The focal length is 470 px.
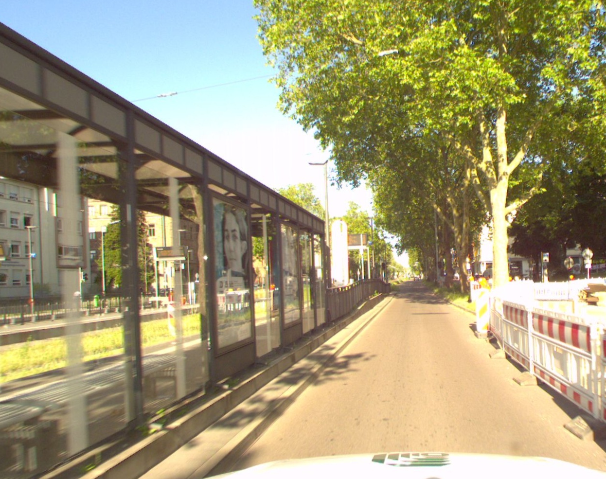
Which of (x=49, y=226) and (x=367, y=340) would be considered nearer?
(x=367, y=340)

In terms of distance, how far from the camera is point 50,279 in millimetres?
65062

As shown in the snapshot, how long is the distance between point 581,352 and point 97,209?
90.5 meters

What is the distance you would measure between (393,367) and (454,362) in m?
1.16

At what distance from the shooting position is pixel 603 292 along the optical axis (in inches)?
747

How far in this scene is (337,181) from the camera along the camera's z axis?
101 feet

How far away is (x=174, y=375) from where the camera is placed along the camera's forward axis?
5.21 meters

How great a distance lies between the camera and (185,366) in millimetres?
4890

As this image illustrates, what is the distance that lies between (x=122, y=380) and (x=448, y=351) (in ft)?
21.6

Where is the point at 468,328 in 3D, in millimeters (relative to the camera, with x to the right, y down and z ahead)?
(4873, 2546, 12923)

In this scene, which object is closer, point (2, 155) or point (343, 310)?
point (2, 155)

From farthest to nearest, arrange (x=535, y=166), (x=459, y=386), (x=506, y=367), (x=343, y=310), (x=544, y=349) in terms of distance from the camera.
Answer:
(x=535, y=166) > (x=343, y=310) > (x=506, y=367) > (x=459, y=386) > (x=544, y=349)

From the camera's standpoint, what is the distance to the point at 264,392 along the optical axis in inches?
238

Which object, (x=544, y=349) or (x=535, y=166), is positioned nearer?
(x=544, y=349)

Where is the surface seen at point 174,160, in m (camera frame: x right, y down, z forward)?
(-1.16, -0.74, 5.04)

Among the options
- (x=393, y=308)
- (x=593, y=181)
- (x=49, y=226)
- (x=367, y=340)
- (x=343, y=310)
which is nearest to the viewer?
(x=367, y=340)

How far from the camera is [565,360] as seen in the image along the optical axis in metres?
4.86

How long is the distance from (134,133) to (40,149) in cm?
215

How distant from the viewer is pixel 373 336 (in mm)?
11939

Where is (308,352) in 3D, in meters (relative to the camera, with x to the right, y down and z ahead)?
(0.18, 2.14, 9.08)

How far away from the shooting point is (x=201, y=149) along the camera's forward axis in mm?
6208

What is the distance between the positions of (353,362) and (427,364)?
1.37 metres

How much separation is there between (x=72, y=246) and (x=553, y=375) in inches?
201
